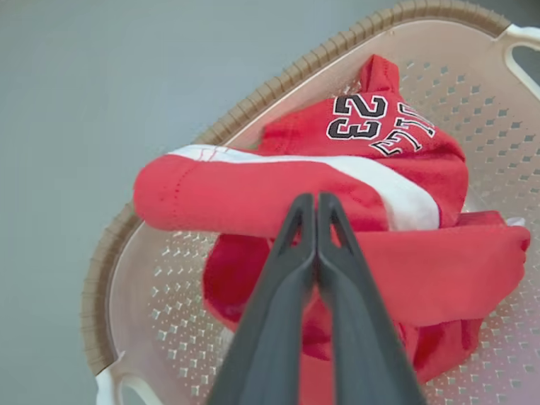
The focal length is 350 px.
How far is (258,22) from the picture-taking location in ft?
1.187

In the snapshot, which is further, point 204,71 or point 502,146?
point 204,71

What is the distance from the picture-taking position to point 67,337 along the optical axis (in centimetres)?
31.3

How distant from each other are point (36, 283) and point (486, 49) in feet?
1.307

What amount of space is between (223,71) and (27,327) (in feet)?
0.965

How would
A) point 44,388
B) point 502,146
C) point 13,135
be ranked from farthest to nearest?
point 13,135 → point 44,388 → point 502,146

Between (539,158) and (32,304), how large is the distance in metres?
0.426

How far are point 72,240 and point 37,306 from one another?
0.063m

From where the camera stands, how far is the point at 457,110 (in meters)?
0.237

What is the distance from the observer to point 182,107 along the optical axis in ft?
1.140

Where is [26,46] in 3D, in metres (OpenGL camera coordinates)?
(-0.253, 0.163, -0.366)

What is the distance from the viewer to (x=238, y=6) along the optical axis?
366 mm

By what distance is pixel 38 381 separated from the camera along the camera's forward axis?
0.308 m

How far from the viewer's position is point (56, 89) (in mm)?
356

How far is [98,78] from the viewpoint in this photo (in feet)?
1.170

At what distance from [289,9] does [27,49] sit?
0.907 feet

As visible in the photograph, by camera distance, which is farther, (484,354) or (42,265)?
(42,265)

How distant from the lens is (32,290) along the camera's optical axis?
0.322 m

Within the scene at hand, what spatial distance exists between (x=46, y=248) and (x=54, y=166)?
0.078 meters

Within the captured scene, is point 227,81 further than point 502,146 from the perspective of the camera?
Yes

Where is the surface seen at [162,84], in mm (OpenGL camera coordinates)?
(-108, 120, -353)

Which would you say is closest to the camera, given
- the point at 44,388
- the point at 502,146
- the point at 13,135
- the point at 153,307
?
the point at 153,307

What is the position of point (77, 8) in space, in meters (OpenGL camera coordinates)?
(-0.206, 0.209, -0.372)
